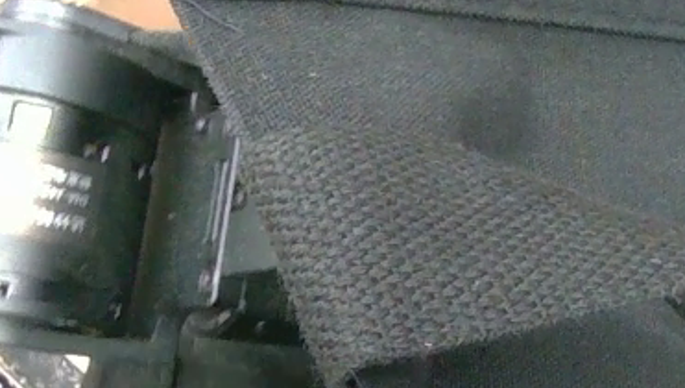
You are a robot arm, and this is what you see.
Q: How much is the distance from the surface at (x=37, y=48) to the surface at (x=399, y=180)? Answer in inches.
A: approx. 4.2 in
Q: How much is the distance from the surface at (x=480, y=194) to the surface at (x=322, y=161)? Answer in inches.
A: approx. 0.9 in
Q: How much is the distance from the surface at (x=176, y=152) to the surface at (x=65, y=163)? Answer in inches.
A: approx. 1.2 in
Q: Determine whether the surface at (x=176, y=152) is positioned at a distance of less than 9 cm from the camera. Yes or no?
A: no
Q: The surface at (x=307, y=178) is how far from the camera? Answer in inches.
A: approx. 4.5 in
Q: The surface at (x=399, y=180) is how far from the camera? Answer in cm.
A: approx. 11.5 cm
